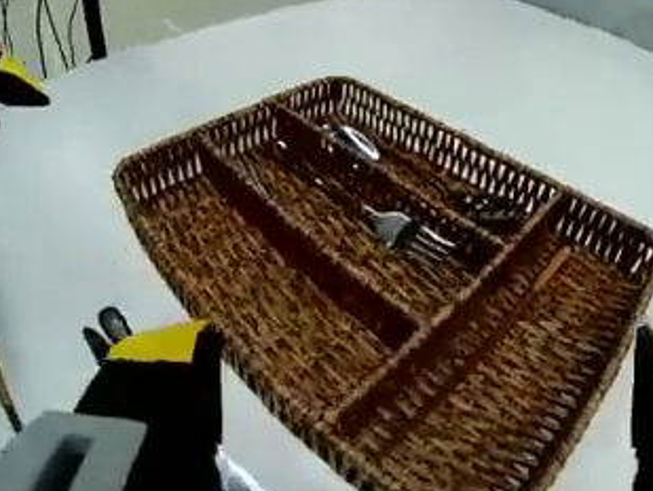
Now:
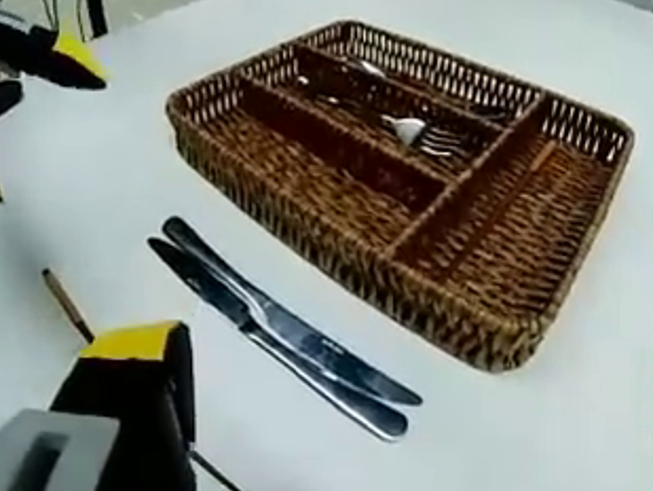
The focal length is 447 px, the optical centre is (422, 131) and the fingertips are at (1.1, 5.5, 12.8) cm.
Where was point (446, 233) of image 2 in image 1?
[417, 374]
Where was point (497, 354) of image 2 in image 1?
out of view
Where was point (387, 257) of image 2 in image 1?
[326, 427]
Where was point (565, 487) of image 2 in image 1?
out of view
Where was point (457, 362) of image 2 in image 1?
out of view
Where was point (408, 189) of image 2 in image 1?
[376, 316]
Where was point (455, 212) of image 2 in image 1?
[428, 352]
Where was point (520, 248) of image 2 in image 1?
[507, 397]
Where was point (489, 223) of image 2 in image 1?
[473, 360]
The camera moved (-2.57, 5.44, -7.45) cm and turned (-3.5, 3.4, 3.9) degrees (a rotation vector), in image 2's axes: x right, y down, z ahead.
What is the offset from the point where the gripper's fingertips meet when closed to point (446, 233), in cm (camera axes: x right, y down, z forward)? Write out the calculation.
In image 1: (417, 374)
Lens distortion: too large to triangulate
Estimated depth ≈ 31.6 cm
Right of the camera = (x - centre x) × depth / focal length = (446 - 422) × 31.6 / 447 = 1.7 cm
Down from the camera = (y - centre y) × depth / focal length = (233 - 131) × 31.6 / 447 = 7.2 cm
Offset = (right, down, depth) - fingertips = (1.7, 7.2, 31.6) - (1.1, 5.5, 12.8) = (0.6, 1.7, 18.8) cm
Between the fingers? no
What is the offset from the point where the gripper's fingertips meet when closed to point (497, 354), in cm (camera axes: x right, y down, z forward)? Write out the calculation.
In image 1: out of view, so can't triangulate
Estimated depth ≈ 22.8 cm
Right of the camera ≈ 4.3 cm
Down from the camera ≈ 12.6 cm
Offset = (right, down, depth) - fingertips = (4.3, 12.6, 22.8) - (1.1, 5.5, 12.8) = (3.2, 7.1, 10.0) cm
Between the fingers? no
